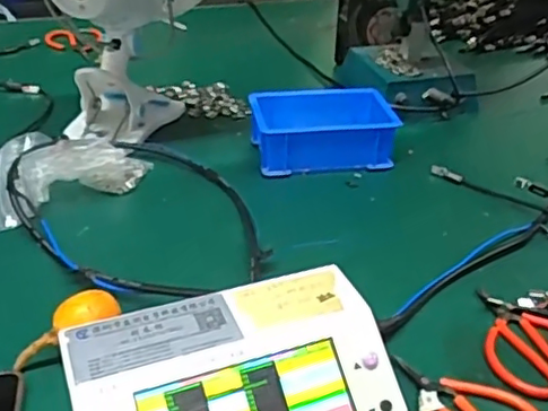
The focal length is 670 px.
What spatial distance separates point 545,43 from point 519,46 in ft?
0.12

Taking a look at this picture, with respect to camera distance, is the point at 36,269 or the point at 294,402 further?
the point at 36,269

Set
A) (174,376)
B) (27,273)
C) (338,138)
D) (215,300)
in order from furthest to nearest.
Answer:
1. (338,138)
2. (27,273)
3. (215,300)
4. (174,376)

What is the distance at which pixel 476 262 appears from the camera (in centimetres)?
56.0

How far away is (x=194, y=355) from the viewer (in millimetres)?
356

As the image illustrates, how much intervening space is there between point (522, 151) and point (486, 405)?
1.329 ft

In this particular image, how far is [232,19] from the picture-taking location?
106.9 centimetres

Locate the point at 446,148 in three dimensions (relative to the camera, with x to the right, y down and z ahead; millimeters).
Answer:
(197, -65, 753)

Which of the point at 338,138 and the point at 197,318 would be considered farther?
the point at 338,138

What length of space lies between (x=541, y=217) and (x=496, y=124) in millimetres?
231

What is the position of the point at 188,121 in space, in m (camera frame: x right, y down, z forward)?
(-0.100, -0.098, 0.784)

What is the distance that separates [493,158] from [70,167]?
44.5 cm

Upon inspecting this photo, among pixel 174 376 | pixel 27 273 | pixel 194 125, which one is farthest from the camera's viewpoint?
pixel 194 125

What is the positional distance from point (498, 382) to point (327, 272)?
0.14 metres

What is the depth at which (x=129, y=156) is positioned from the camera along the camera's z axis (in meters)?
0.69

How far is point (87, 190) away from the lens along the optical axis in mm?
654

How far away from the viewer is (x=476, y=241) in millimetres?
587

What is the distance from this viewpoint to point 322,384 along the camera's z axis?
36.5cm

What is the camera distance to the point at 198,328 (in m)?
0.37

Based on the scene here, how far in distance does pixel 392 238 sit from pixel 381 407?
0.24 meters

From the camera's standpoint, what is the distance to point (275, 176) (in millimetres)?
675

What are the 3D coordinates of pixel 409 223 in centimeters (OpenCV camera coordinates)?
(12.5, 1.6, 61.0)

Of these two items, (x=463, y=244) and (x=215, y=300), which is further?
(x=463, y=244)
